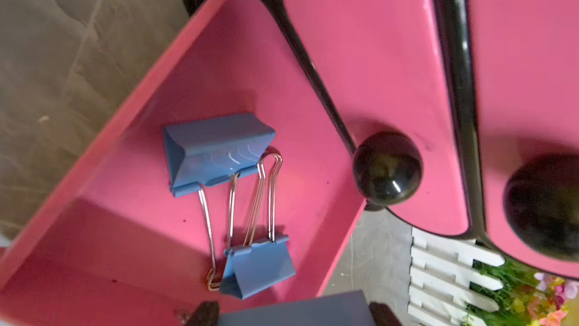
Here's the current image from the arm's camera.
How much jaw opening does the blue binder clip seen at <215, 148> require? [inches]
Answer:
1.3 inches
Work out how far the pink dustpan seen at <101, 272> is from the blue binder clip seen at <215, 148>. [inches]
Answer:
2.9 inches
depth of the pink dustpan
[inches]
Answer:
5.1 inches
The blue binder clip seen at <215, 148> — depth? [inches]
Answer:
5.2 inches
how big is the blue binder clip seen at <215, 148> lengthwise
[inches]
Answer:
2.0 inches
